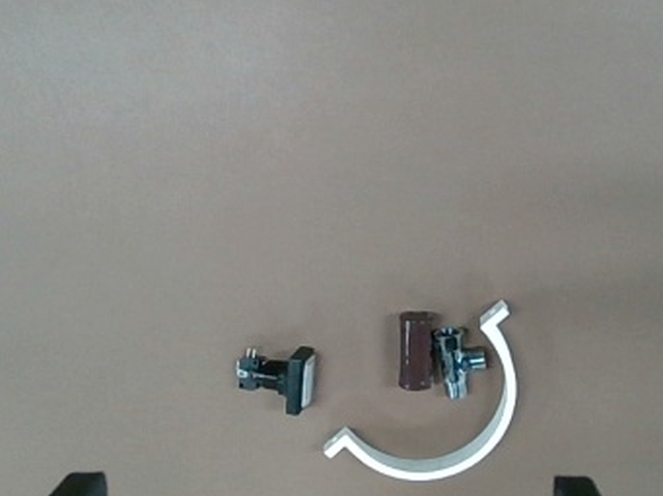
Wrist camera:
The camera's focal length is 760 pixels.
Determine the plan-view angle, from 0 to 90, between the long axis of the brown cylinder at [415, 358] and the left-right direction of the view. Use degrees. about 89°
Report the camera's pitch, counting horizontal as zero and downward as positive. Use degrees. about 78°
